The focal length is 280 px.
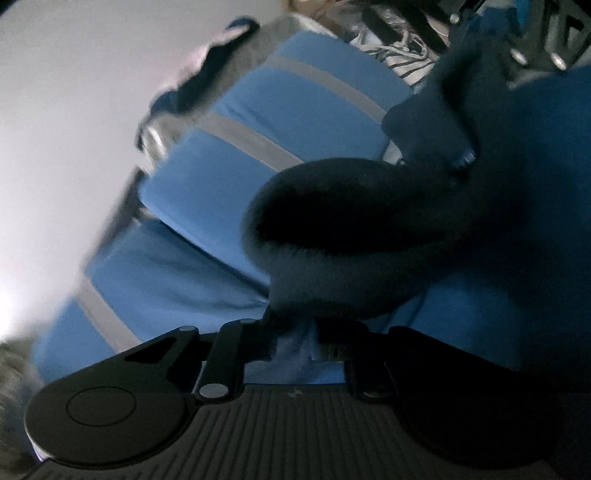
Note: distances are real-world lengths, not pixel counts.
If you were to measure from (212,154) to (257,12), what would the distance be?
2.474 ft

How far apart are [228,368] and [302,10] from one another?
43.34 inches

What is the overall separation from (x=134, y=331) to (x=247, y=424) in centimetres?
39.4

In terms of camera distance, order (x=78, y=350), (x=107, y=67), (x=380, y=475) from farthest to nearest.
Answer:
1. (x=107, y=67)
2. (x=78, y=350)
3. (x=380, y=475)

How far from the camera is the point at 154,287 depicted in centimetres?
38.1

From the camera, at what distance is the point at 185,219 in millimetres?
431

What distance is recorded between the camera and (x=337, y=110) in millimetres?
476

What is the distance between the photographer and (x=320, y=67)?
1.623 ft

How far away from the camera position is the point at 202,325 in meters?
0.374

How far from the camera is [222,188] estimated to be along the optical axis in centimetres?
43.3

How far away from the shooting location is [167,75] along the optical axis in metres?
0.659

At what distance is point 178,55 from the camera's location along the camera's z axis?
659 millimetres

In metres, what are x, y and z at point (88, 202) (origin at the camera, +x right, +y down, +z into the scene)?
(-0.590, -0.128, 0.623)

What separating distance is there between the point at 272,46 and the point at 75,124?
63.3cm

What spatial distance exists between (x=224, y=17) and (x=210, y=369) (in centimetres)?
106.9

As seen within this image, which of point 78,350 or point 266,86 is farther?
point 266,86

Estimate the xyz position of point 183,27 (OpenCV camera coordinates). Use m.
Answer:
(-0.371, -0.740, 0.647)

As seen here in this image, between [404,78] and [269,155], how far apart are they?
1.357 feet

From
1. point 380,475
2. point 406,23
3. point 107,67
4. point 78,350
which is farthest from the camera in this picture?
point 107,67

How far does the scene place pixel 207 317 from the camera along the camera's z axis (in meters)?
0.378

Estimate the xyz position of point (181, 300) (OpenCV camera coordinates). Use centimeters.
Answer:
(-16.7, 7.9, 38.0)

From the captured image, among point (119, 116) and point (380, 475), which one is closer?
point (380, 475)
